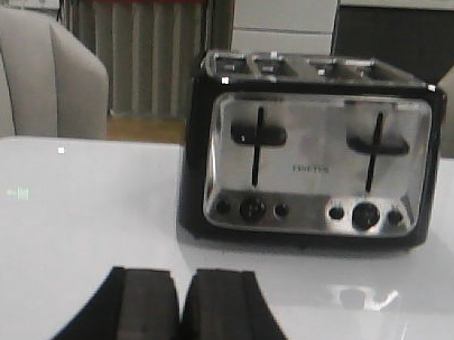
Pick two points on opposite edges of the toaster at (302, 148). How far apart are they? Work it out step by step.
Actual size ≈ 25.1 cm
Endpoints: (185, 140), (437, 159)
Apparent size = √((437 − 185)² + (159 − 140)²) = 253 px
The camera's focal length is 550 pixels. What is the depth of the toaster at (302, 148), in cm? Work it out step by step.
Distance from the camera = focal length × actual size ÷ apparent size = 550 × 25.1 ÷ 253 = 54.6 cm
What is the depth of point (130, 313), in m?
0.097
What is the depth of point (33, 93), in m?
1.580
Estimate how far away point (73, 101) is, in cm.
163.6
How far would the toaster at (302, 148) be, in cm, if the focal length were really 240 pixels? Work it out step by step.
Distance from the camera = focal length × actual size ÷ apparent size = 240 × 25.1 ÷ 253 = 23.8 cm
